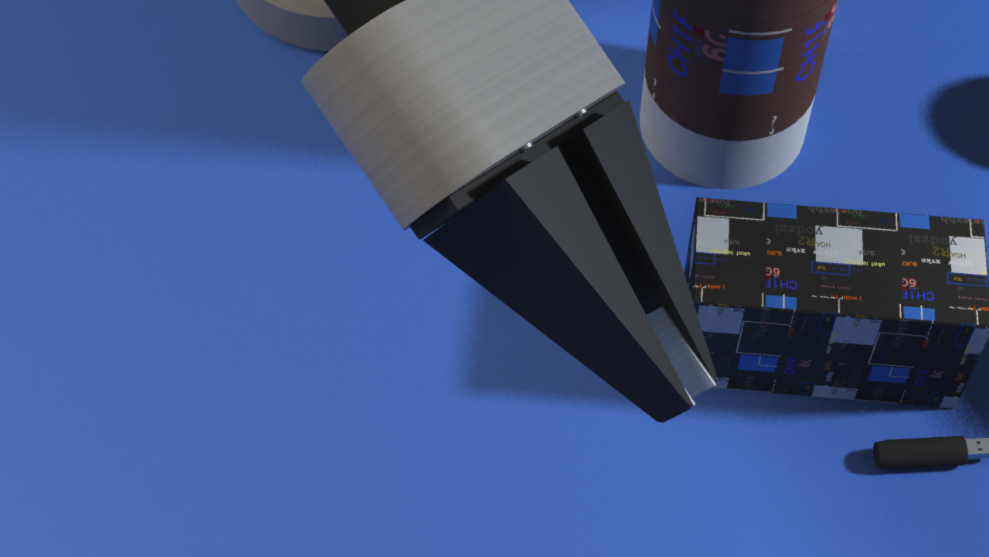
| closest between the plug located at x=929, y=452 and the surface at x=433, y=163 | the surface at x=433, y=163 |
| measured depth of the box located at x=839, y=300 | 726 millimeters |
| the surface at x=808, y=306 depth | 724 millimeters |
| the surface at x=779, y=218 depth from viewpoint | 751 millimeters |
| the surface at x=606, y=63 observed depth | 584 millimeters |
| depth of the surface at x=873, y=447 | 763 millimeters |
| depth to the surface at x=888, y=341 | 735 millimeters |
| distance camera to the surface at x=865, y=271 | 734 millimeters |
